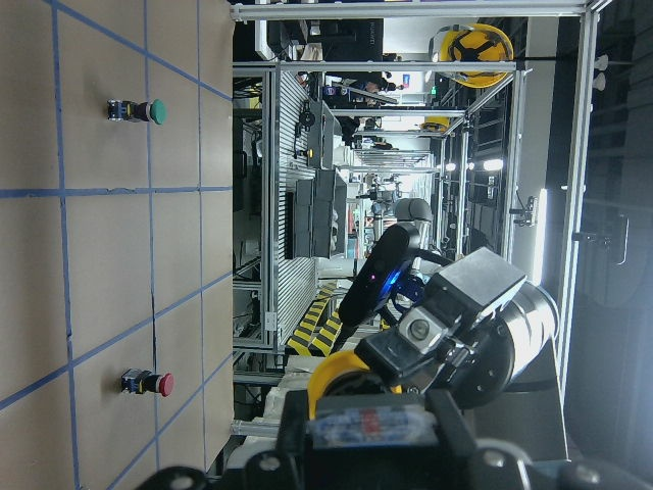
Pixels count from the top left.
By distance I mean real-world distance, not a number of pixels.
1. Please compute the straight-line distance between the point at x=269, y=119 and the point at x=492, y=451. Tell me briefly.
approx 1734 mm
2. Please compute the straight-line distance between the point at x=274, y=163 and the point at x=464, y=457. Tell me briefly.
approx 1731 mm
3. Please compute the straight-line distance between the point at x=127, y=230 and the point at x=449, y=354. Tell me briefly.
approx 686 mm
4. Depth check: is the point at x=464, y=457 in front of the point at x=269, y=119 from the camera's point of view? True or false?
True
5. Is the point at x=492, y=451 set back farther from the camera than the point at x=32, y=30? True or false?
False
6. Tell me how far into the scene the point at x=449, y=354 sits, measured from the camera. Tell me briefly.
I'd say 233 mm.
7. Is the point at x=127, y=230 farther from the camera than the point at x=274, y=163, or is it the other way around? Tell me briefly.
It's the point at x=274, y=163.
